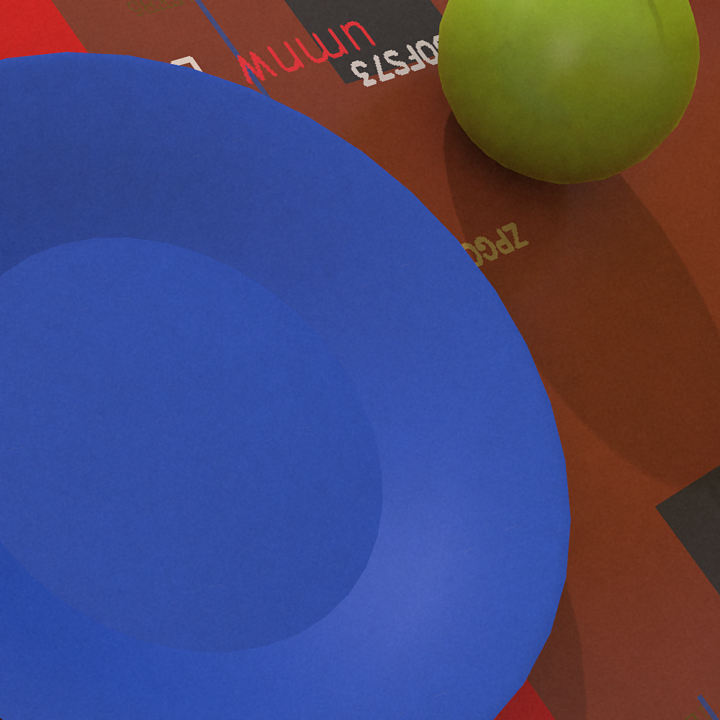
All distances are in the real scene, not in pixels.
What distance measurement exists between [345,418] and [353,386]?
11 millimetres

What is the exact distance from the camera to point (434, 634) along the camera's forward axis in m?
0.44

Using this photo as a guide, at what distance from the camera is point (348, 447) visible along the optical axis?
0.47 metres

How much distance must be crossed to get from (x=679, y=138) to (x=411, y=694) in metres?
0.25

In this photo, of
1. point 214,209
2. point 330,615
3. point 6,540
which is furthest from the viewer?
point 214,209

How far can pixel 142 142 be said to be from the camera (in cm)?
47.1

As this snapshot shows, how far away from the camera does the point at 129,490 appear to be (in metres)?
0.43

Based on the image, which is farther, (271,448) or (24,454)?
(271,448)

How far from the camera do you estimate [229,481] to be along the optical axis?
1.453ft

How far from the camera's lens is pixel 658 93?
1.689 feet

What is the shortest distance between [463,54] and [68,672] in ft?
0.71

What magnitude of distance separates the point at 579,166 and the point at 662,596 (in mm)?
119

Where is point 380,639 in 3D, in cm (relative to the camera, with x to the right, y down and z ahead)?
(0.5, 6.3, 43.4)

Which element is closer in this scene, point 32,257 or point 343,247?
point 32,257

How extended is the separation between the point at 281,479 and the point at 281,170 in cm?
8.4

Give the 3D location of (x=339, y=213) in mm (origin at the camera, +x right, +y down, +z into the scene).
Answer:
(-5, -37, 489)

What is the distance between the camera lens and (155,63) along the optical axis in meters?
0.47

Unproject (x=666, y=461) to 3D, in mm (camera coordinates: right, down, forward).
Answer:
(83, 28, 523)

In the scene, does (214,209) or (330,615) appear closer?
(330,615)

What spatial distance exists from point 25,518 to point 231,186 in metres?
0.11

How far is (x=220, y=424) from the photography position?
0.45 m

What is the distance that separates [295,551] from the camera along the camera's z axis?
0.44 metres

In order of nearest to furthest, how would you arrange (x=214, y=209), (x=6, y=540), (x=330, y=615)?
(x=6, y=540) < (x=330, y=615) < (x=214, y=209)
